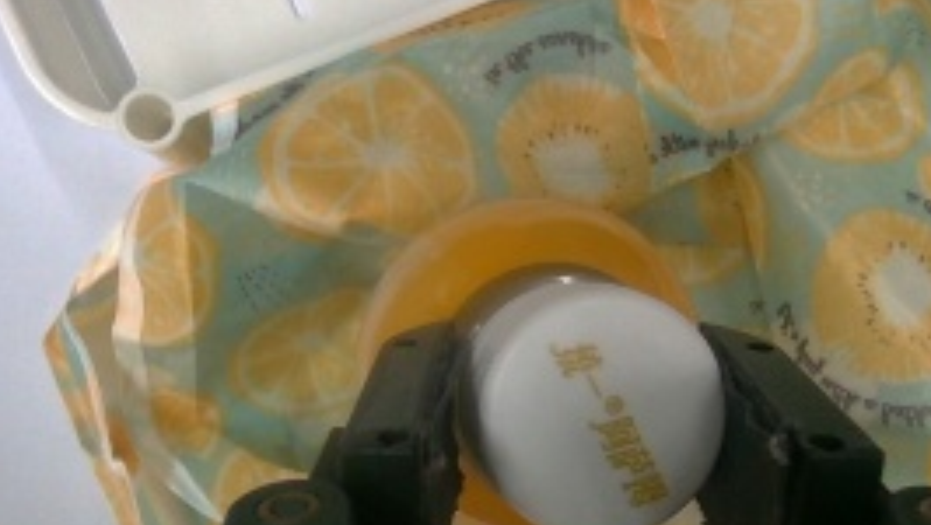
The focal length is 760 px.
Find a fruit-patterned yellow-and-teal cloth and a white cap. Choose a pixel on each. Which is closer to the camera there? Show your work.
Fruit-patterned yellow-and-teal cloth: pixel (862, 148), depth ≈ 20.8 cm
White cap: pixel (589, 397), depth ≈ 9.0 cm
Depths: 9.0 < 20.8
Answer: white cap
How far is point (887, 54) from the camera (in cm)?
20.4
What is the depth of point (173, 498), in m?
0.209
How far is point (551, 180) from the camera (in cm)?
19.2
